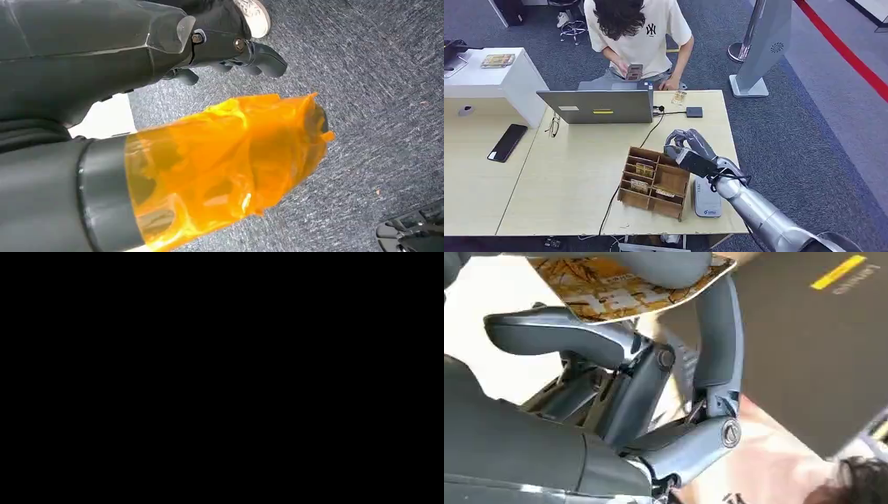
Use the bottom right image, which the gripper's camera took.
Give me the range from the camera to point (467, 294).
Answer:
30.8 centimeters
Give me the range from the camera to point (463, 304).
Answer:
31.2 centimeters
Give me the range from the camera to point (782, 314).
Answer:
36.5 centimeters
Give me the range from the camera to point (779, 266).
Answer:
42.4 centimeters
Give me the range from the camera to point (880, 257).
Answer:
37.3 centimeters
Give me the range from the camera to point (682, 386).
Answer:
57.8 centimeters
